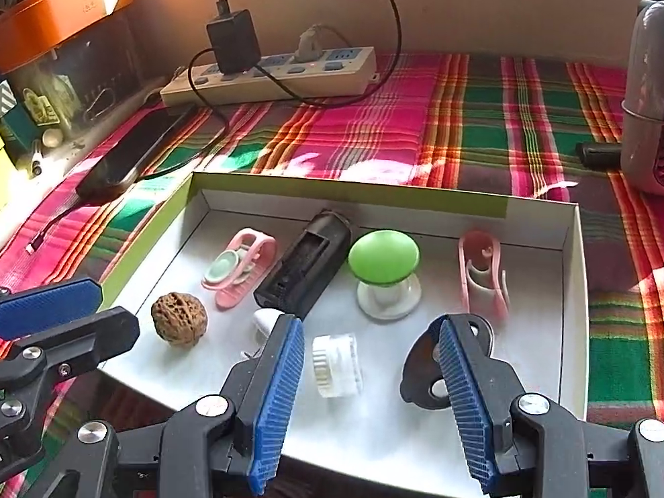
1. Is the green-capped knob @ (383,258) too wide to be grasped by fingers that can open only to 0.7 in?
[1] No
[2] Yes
2
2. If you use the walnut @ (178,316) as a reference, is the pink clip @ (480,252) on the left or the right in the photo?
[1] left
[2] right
2
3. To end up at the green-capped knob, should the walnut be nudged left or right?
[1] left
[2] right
2
